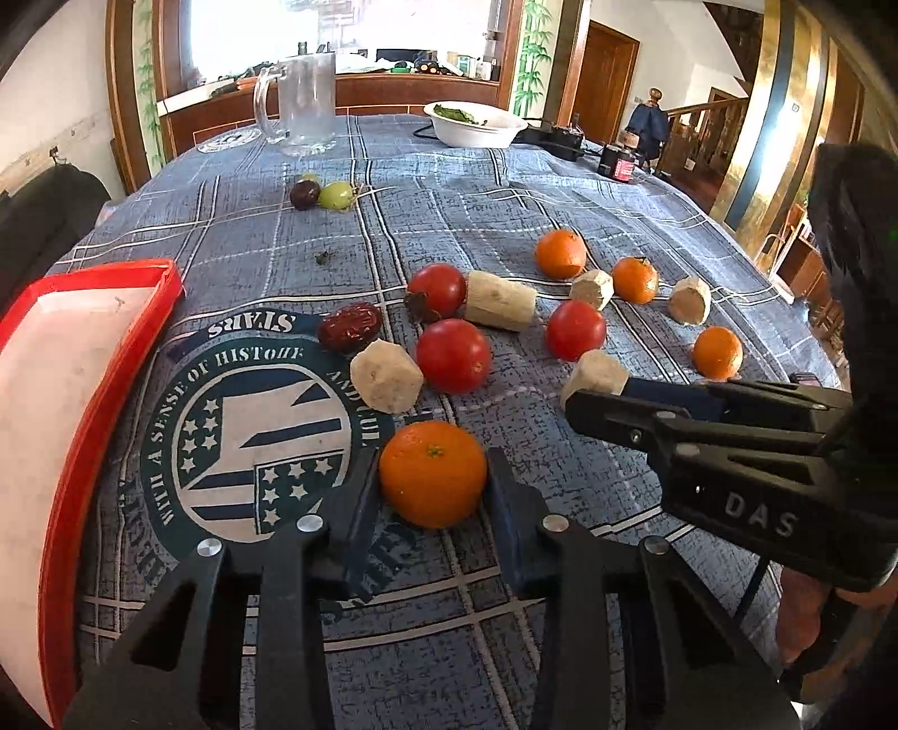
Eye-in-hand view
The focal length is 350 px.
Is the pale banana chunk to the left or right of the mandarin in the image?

right

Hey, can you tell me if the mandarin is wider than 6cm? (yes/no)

No

